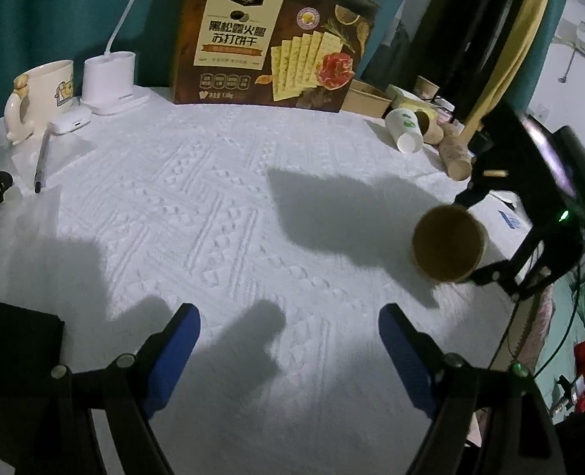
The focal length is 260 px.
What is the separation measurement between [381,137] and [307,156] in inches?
9.64

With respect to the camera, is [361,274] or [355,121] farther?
[355,121]

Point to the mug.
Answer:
[43, 95]

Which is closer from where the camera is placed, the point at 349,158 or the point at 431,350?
the point at 431,350

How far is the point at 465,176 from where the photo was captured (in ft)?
1.450

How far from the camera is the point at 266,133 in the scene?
0.332 meters

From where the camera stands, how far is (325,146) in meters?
0.356

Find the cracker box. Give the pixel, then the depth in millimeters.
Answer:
(274,39), 314 millimeters

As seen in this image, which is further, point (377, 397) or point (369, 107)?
point (369, 107)

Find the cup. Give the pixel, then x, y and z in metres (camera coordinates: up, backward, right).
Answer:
(448, 244), at (-0.007, -0.210, 0.144)

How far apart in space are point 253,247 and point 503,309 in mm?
321

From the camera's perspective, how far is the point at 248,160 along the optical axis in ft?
0.900

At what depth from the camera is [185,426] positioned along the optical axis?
10.2 centimetres

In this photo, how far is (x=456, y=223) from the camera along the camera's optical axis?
8.00 inches

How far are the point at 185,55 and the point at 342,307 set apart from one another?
373mm

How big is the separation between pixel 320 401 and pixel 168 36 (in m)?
0.548

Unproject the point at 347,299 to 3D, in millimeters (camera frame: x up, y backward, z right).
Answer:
(-47, -191, 42)

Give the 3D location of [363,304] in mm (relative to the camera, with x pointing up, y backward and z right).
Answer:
(-52, -193, 56)

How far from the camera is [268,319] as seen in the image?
0.532ft

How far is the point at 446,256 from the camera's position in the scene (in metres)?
0.206
